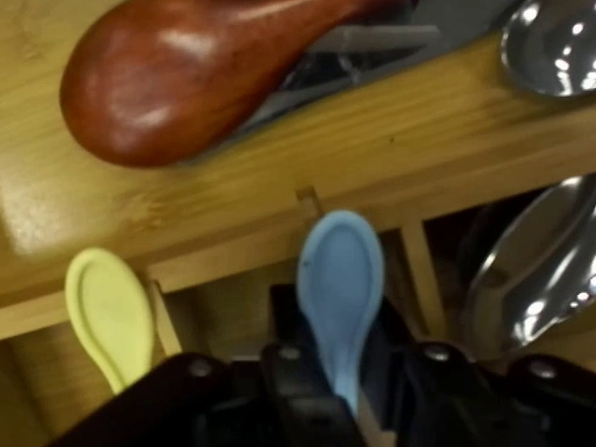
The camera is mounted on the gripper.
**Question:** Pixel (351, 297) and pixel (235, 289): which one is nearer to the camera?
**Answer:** pixel (351, 297)

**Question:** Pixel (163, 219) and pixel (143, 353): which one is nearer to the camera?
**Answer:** pixel (143, 353)

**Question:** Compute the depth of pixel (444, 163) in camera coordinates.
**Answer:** roughly 15.1 cm

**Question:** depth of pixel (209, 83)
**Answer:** roughly 14.7 cm

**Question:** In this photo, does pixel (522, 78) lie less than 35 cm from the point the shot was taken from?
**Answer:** yes

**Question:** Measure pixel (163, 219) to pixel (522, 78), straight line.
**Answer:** roughly 9.5 cm

